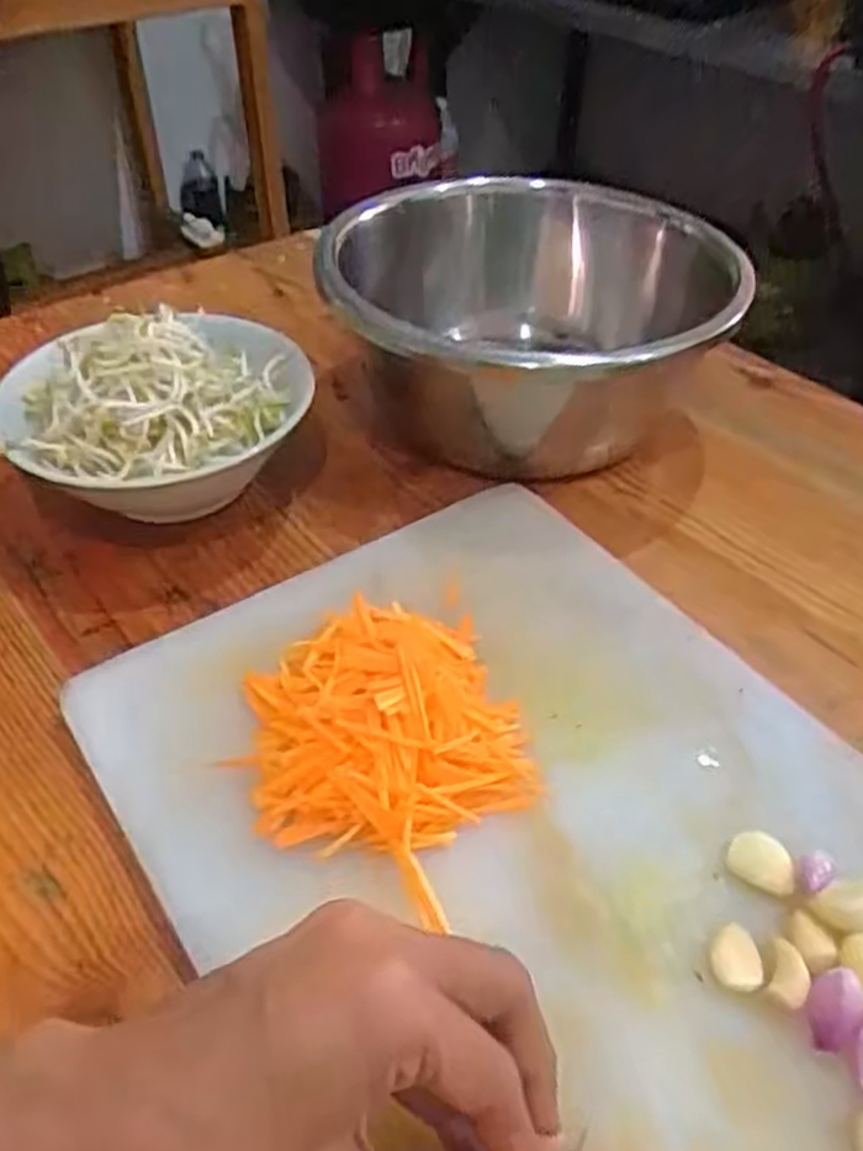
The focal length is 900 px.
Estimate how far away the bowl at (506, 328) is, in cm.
51.9
